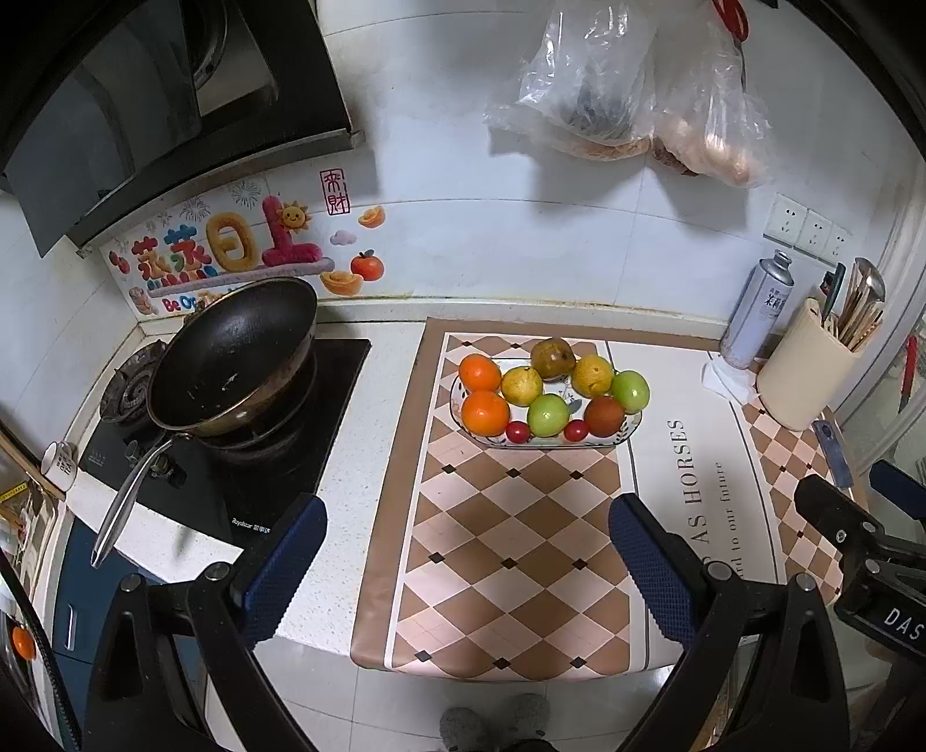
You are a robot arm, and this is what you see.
Hauling the black wok at pixel (231, 358) over to the brown pear at pixel (552, 358), which side of the black wok at pixel (231, 358) is the trailing side, right or left?
Left
If you tore the picture into two strips with a vertical tear separating the brown pear at pixel (552, 358) from the black wok at pixel (231, 358), which strip would the black wok at pixel (231, 358) be on, the right or left strip?
Left
If the dark red fruit at pixel (605, 415) is the target, which direction of camera turn would correct the aim, left or right?
Right
From the middle of the image, which direction, right or left, should a sideways sweep go so that it reaches the border having never met the dark red fruit at pixel (605, 415)?
Left
